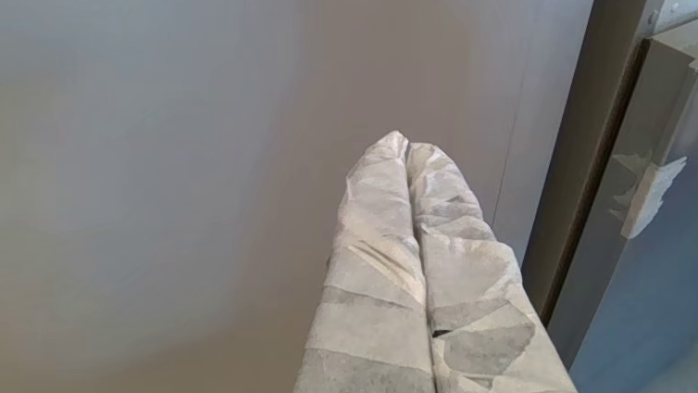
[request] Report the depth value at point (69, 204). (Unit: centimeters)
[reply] 33 cm
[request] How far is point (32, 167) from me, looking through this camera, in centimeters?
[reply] 31 cm
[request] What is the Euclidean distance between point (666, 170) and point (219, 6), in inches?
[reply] 17 in
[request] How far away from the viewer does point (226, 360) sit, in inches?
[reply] 19 in
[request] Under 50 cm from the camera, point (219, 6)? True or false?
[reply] True
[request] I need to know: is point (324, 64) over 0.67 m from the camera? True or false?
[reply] False
